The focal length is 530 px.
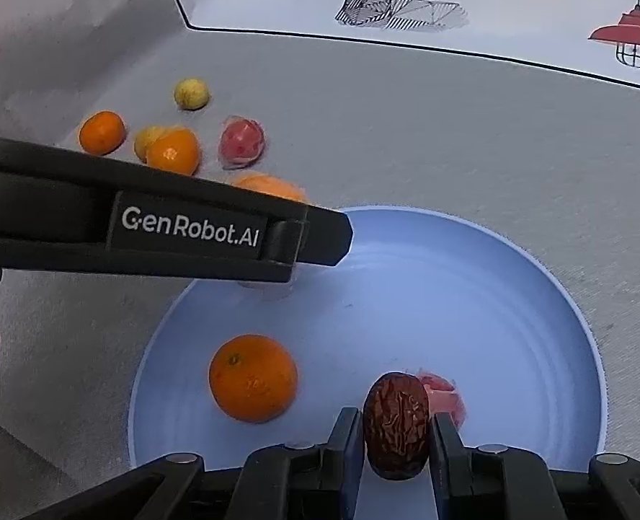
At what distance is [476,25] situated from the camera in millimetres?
433

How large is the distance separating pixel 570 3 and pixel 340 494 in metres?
0.472

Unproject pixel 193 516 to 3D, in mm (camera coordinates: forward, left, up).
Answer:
(83, 23, -43)

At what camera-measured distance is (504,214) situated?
0.291 metres

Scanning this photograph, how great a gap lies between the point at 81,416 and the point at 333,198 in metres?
0.188

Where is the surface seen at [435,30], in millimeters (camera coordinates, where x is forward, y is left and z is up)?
(439, -96, 203)

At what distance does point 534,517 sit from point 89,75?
48.2cm

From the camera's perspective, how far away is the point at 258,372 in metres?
0.217

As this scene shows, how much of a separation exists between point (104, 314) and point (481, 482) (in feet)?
0.836

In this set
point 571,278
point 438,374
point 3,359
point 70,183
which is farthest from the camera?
point 3,359

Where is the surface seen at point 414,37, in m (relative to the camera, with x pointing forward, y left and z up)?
(0.435, -0.076, 0.192)

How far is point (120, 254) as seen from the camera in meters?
0.092

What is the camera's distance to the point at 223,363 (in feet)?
0.726

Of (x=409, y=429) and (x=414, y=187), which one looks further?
(x=414, y=187)

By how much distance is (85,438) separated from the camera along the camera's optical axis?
24.2 centimetres

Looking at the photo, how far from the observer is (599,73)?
0.368 metres

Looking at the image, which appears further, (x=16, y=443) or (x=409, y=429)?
(x=16, y=443)

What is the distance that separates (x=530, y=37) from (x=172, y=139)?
0.995 feet

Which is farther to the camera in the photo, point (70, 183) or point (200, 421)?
point (200, 421)

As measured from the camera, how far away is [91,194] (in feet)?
0.279

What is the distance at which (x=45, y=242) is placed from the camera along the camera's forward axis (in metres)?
0.081

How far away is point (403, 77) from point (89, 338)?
0.945 feet

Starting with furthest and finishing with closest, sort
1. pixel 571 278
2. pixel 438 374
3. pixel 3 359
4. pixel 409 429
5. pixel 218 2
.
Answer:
pixel 218 2 > pixel 3 359 > pixel 571 278 > pixel 438 374 > pixel 409 429
